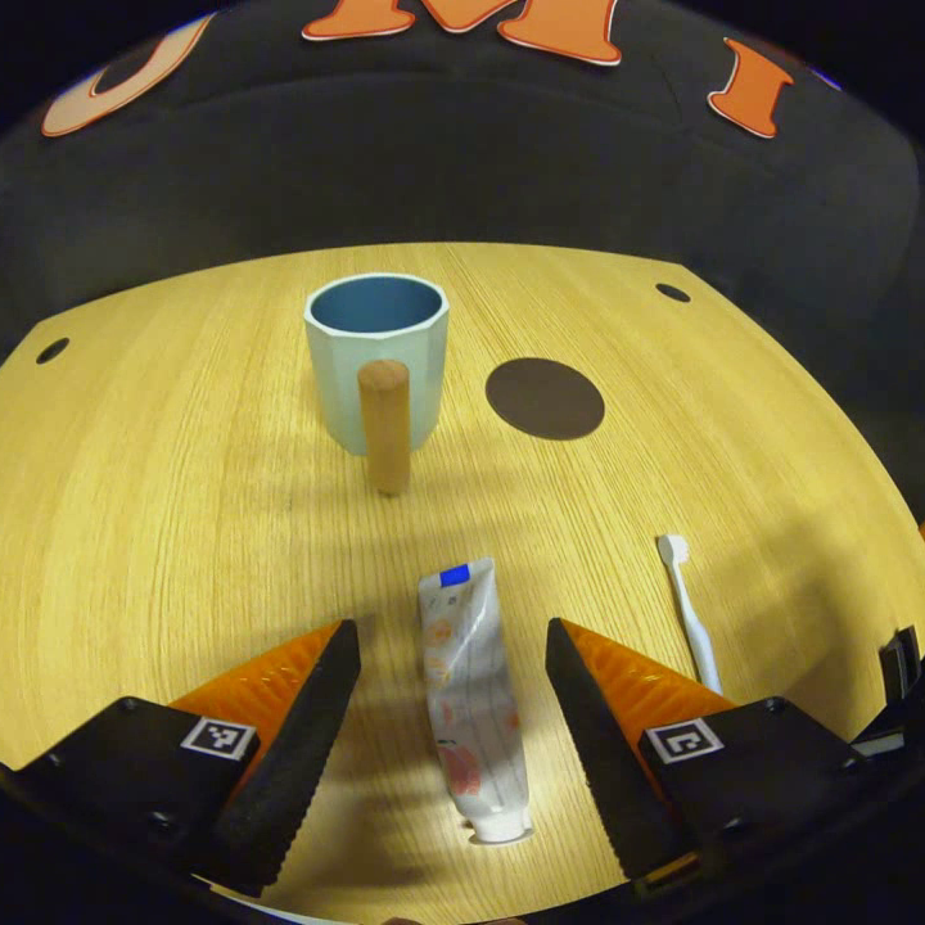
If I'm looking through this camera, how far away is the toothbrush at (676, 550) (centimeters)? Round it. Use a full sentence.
From where the picture was taken, the toothbrush at (676, 550) is about 21 cm away.
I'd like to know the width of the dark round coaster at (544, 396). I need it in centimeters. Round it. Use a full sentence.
Width-wise, the dark round coaster at (544, 396) comes in at 9 cm.
